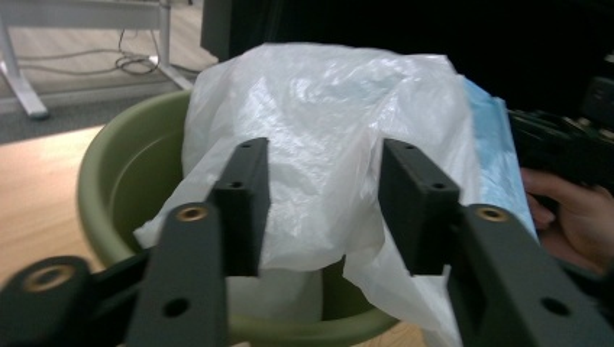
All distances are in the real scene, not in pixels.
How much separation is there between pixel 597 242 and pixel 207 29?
2.248m

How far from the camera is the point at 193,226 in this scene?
75mm

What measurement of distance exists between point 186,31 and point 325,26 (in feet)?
5.775

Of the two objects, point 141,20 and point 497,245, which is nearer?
point 497,245

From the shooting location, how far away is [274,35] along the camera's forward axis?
1606 mm

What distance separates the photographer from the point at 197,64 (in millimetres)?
2247

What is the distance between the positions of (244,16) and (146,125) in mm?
1716

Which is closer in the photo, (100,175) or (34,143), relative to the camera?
(100,175)

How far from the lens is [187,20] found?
2927 mm

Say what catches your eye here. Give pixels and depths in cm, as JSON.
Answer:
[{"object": "green bucket", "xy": [126, 169], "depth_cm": 20.3}]

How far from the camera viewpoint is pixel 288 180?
0.155 meters

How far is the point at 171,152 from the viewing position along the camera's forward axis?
251mm

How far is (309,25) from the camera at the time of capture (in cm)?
152.8

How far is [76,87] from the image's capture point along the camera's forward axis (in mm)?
1620

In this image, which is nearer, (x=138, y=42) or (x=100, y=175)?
(x=100, y=175)

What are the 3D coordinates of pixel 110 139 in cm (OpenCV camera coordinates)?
(-11.2, -1.9, 17.9)

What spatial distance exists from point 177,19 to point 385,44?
93.35 inches

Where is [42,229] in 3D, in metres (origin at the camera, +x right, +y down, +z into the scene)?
(-0.281, 0.060, 0.332)
